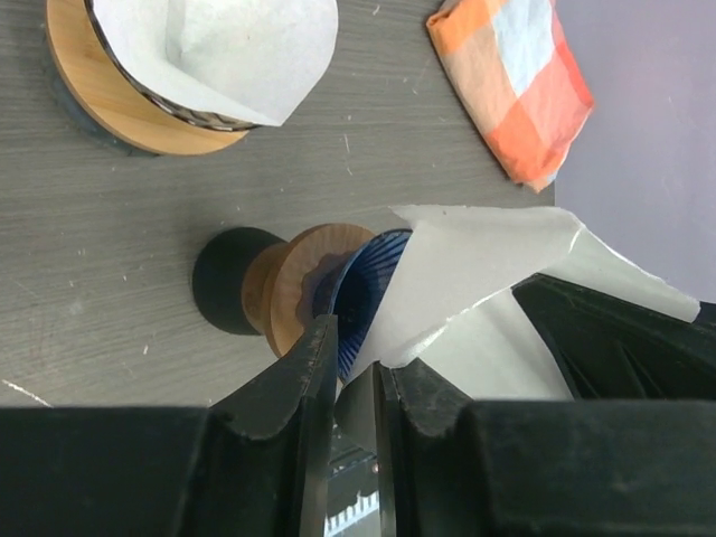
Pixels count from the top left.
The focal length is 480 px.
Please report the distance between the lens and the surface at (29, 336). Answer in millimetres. roughly 320 millimetres
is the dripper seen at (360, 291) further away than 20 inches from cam no
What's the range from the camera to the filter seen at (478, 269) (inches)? roughly 5.7 inches
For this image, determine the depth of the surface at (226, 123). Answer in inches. roughly 8.6 inches
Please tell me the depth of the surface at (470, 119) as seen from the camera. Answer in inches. roughly 22.7 inches
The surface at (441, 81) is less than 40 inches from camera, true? yes
